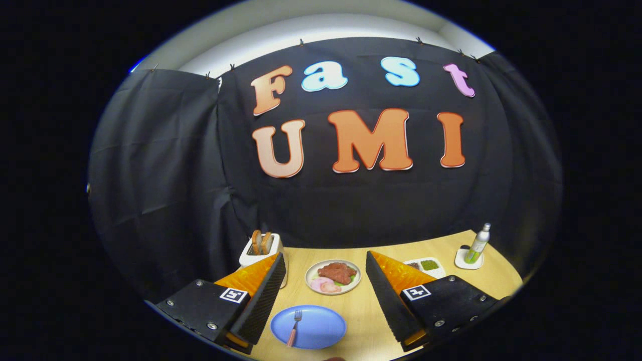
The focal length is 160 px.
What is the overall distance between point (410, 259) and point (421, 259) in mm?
49

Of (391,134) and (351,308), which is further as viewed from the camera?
(391,134)

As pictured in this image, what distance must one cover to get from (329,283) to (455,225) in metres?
0.71

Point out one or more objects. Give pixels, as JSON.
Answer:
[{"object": "blue plate", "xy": [321, 331]}]

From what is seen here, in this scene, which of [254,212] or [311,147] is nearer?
[311,147]

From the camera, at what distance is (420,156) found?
616 mm

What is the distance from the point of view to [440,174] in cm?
60.9

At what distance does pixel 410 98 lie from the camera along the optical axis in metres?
0.55

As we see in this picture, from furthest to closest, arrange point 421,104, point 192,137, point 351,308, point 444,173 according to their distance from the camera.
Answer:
1. point 192,137
2. point 444,173
3. point 421,104
4. point 351,308

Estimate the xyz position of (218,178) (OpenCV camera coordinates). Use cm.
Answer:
(-64.5, -5.8, 84.5)

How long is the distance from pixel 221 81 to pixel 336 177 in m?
1.14

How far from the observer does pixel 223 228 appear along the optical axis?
0.83 m

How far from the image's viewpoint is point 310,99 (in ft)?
2.18

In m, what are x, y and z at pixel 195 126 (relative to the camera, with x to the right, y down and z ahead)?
(-0.774, -0.419, 0.688)

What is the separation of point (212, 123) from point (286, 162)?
0.62 metres

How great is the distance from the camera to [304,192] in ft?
2.62

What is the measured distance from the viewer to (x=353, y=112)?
2.077 feet

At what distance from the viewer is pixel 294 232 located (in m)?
0.90
